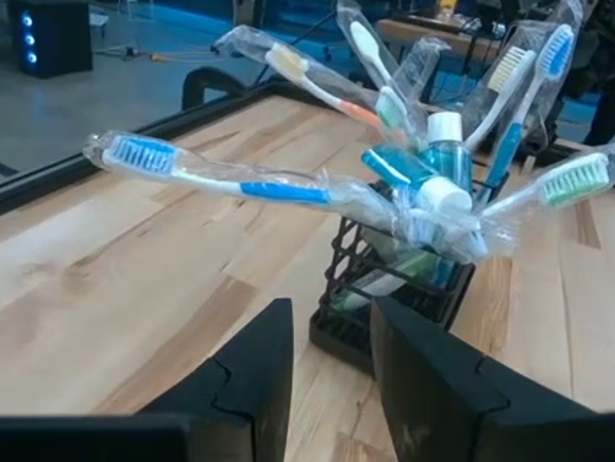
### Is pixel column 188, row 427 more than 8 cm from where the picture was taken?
No.

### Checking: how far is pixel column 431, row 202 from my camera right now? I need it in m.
~0.214 m.

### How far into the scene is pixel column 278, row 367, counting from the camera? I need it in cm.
~7.1 cm.

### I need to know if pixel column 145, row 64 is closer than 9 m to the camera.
Yes.

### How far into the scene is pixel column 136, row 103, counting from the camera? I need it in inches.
~125.4 in.

